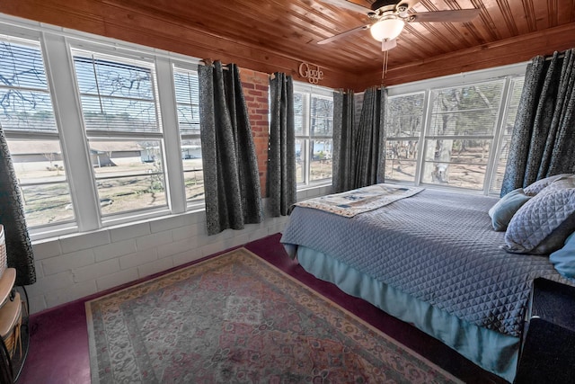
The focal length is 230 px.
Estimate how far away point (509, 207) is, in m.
1.466
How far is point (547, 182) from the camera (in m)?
1.669
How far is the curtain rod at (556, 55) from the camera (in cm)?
214.0
